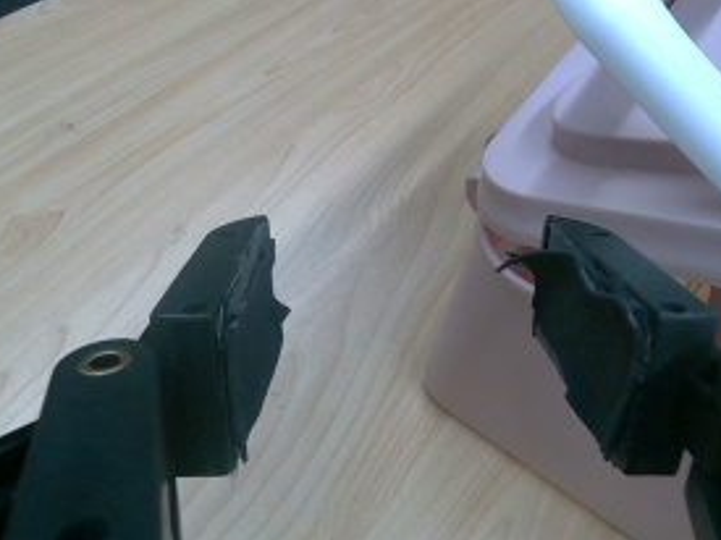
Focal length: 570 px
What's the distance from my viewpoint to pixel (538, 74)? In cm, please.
Looks like 44.6 centimeters.
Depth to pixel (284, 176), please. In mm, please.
The camera is 360 millimeters from pixel (284, 176).
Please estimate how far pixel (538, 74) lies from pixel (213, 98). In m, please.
0.250 meters or so.
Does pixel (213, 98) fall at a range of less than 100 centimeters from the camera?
yes
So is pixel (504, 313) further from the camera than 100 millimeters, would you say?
yes
